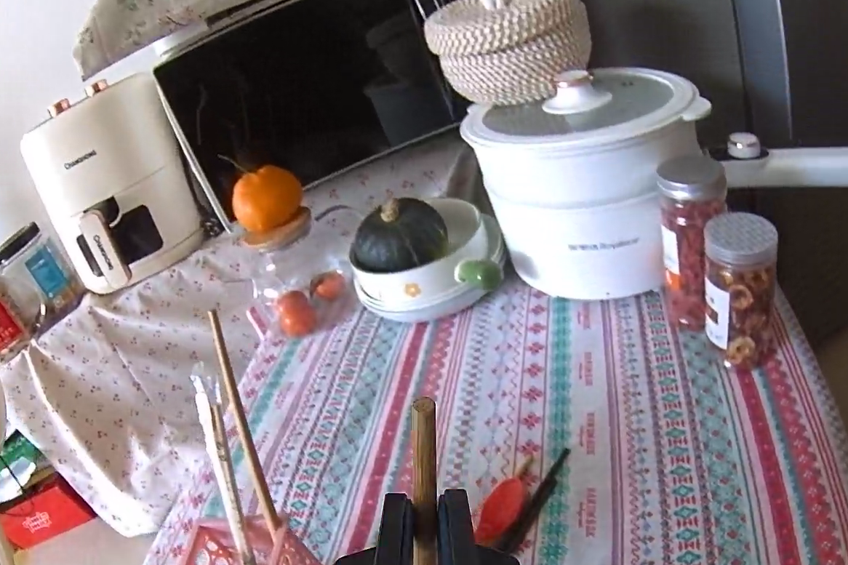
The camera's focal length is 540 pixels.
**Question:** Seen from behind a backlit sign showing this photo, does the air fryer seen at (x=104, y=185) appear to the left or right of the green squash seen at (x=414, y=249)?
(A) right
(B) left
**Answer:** A

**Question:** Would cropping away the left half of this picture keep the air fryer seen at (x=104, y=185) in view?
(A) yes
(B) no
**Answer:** B

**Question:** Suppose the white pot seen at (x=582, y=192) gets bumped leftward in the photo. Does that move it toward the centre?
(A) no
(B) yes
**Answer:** B

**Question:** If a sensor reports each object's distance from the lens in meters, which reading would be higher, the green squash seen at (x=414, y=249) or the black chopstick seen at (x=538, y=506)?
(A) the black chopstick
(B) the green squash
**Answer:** B

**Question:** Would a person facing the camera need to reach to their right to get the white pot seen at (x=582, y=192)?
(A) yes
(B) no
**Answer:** B

